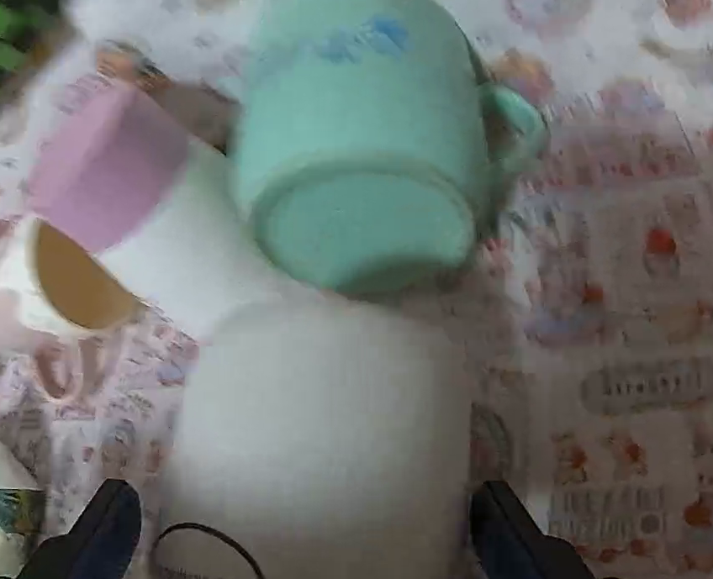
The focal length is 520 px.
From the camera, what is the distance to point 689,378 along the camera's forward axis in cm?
12.7

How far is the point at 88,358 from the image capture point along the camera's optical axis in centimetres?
25.3

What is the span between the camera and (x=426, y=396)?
4.17 inches

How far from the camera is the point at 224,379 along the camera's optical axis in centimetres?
10.6

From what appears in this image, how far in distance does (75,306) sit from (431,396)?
0.671 ft

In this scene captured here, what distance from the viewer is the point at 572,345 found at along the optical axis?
0.151 meters

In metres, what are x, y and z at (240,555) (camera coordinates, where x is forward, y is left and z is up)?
(0.082, 0.020, -0.047)

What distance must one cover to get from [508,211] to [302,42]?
0.096 m

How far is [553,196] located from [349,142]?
91mm

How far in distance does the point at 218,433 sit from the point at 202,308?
11.8cm

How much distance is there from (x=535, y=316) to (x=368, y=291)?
0.193ft

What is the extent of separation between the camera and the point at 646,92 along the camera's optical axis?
0.185 m

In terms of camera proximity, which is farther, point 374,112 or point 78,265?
point 78,265

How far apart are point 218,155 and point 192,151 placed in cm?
1.5

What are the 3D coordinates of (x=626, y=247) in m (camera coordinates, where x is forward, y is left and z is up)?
(0.158, -0.091, 0.016)

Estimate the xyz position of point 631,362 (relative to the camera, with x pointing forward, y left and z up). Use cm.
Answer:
(13.9, -8.3, -2.0)

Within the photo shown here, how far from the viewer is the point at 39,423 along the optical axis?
0.278m

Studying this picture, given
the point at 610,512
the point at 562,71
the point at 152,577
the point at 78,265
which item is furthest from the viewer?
the point at 78,265

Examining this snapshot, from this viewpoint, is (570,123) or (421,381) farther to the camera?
(570,123)

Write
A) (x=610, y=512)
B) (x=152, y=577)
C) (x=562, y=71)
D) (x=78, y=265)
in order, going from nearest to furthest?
1. (x=152, y=577)
2. (x=610, y=512)
3. (x=562, y=71)
4. (x=78, y=265)

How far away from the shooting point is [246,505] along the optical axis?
3.41 inches

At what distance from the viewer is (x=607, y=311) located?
0.151m

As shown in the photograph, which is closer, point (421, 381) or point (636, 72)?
point (421, 381)
